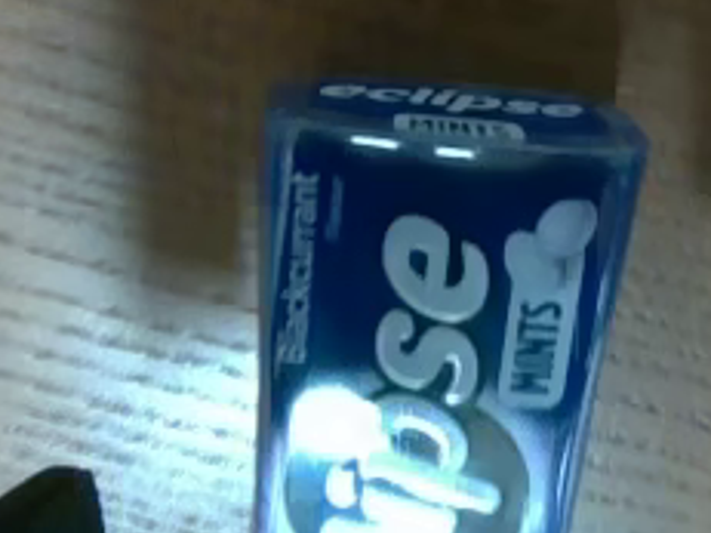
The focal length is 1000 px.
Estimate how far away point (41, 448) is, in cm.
13.4
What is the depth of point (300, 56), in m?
0.119
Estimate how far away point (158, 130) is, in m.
0.122
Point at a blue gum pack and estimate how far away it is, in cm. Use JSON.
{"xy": [450, 198], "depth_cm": 9.8}
